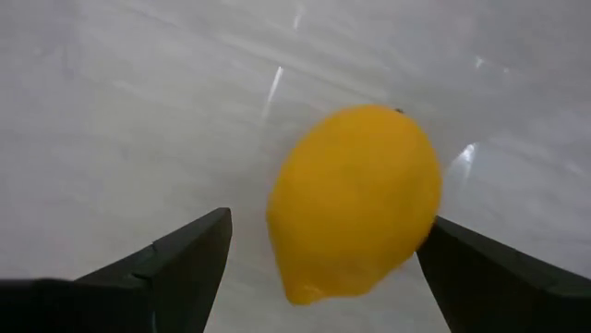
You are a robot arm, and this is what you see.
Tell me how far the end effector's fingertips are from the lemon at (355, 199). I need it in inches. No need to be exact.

1

